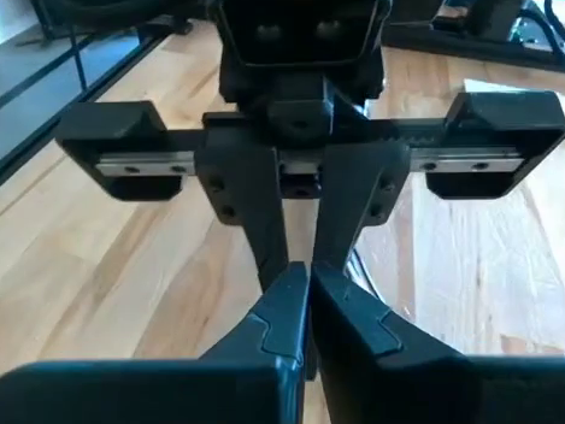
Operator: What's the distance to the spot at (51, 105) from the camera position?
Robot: From the viewpoint of this photo, the spot at (51, 105) is 164.7 centimeters away.
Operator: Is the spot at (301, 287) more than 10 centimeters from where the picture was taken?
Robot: No
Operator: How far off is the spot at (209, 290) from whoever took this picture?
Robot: Relative to the camera, the spot at (209, 290) sits at a depth of 20.9 centimeters.
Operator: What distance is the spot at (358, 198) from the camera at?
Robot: The estimated depth of the spot at (358, 198) from the camera is 13.2 centimeters.
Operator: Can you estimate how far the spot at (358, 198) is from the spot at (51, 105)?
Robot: Going straight from the spot at (51, 105) to the spot at (358, 198) covers 187.7 centimeters.
